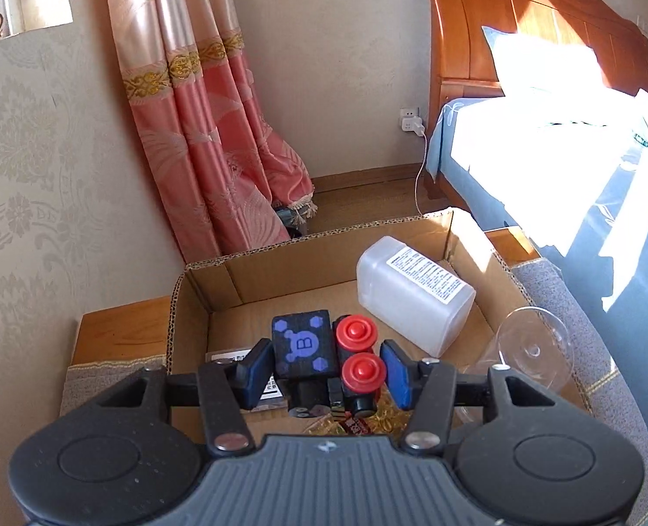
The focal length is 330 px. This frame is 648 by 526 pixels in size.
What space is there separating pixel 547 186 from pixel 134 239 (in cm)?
91.9

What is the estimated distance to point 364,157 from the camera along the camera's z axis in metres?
1.35

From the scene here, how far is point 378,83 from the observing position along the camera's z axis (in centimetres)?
113.3

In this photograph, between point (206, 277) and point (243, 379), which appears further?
point (206, 277)

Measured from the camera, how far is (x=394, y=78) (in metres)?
1.13

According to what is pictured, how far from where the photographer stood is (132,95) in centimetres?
50.1

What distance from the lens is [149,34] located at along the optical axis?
41.7 centimetres

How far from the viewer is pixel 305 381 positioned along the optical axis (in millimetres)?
129

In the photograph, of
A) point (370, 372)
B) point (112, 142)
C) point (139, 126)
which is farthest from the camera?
point (139, 126)

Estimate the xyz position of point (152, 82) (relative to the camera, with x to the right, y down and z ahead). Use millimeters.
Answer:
(-321, -341, 480)

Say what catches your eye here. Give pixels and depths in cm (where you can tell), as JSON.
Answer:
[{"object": "orange wooden headboard", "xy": [483, 9]}, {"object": "black toy train", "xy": [318, 356], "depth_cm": 13.1}, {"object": "cord", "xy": [415, 186]}, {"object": "pink curtain", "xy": [208, 120], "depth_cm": 62.4}, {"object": "pale patterned wall", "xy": [38, 159]}, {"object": "wood floor", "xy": [366, 193], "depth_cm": 136.2}]

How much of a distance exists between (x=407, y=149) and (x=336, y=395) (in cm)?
140.7

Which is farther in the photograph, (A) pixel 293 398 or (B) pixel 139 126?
(B) pixel 139 126

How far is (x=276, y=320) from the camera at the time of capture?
143mm

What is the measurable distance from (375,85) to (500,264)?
115.2cm

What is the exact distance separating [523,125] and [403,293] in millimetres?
964

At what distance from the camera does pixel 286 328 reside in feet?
0.46

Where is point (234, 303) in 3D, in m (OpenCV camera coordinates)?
(-0.082, 0.037, 0.290)
